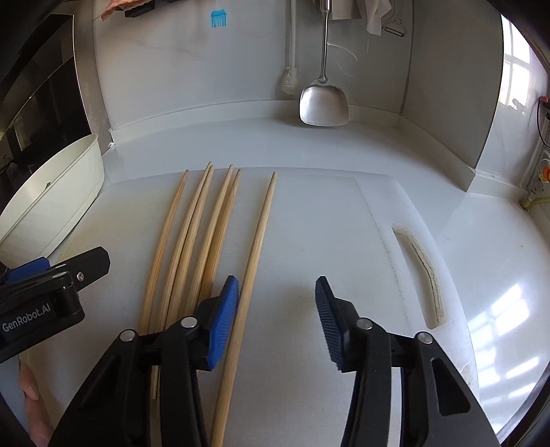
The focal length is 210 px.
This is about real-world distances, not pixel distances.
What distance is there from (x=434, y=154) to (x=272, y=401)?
0.459 m

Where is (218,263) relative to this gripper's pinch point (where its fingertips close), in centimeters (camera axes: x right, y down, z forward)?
(-4.2, -1.6, 1.4)

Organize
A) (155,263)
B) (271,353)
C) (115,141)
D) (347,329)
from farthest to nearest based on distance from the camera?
1. (115,141)
2. (155,263)
3. (271,353)
4. (347,329)

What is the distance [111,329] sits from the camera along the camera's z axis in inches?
4.08

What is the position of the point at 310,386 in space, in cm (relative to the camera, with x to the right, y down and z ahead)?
(1.8, 8.0, 9.0)

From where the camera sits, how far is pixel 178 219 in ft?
0.572

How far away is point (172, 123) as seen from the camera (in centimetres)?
40.3

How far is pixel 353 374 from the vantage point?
0.093 metres

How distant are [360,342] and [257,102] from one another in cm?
46.3

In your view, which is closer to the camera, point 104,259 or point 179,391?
point 179,391

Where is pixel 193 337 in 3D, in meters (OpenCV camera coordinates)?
(-0.031, 0.039, 0.069)

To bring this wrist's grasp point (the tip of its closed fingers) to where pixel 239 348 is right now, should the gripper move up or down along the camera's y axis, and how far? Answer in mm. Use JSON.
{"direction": "down", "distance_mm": 27}

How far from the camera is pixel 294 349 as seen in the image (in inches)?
4.13

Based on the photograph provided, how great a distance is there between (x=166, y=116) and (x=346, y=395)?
558 mm

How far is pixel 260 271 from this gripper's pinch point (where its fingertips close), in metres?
0.020

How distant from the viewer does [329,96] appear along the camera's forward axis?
32.0 centimetres

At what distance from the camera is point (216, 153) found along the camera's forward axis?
0.940 feet

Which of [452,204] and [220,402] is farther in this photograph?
[452,204]

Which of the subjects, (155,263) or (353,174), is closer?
(155,263)

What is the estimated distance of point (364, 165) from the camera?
26.4 cm

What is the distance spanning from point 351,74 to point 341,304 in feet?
1.581

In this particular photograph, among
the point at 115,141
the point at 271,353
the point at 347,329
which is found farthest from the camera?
the point at 115,141

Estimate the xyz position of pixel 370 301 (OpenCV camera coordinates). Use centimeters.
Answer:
(6.1, 4.3, 12.4)

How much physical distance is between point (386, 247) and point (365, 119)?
40.2cm

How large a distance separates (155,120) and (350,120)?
45.7 cm

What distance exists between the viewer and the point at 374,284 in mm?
132

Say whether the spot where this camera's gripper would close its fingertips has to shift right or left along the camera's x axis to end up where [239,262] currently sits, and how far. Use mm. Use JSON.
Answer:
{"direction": "left", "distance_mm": 27}
